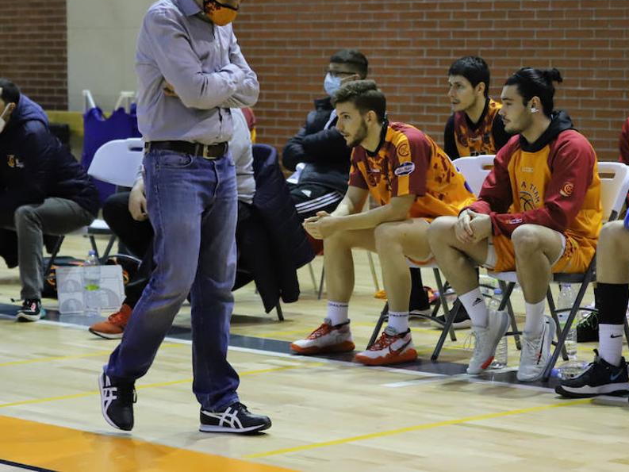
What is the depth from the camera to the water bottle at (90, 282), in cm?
1411.1
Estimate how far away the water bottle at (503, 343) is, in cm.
1119.9
